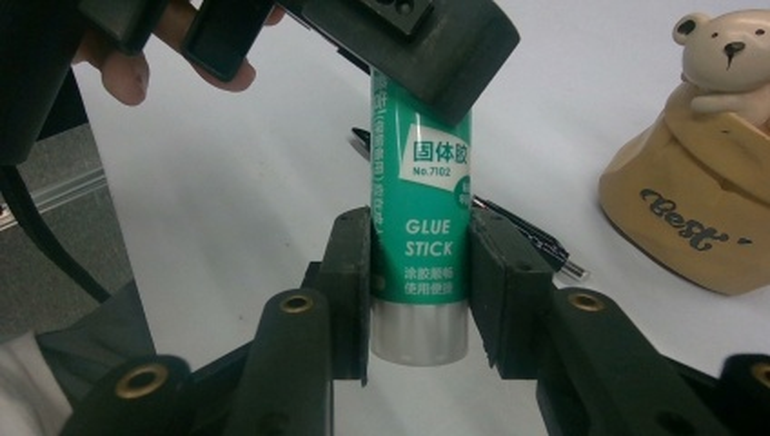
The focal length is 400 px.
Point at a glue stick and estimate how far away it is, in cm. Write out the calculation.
Position in the image: (420, 148)
Edges: (373, 218), (469, 218)
Apparent span = 469 − 373 = 96 px
True span ≈ 2.1 cm
Depth = focal length × true span ÷ apparent span = 400 × 2.1 ÷ 96 = 8.8 cm
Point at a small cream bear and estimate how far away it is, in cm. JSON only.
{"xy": [725, 40], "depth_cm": 11.9}
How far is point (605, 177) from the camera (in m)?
0.192
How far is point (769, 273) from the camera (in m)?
0.152
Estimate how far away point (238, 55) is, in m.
0.134
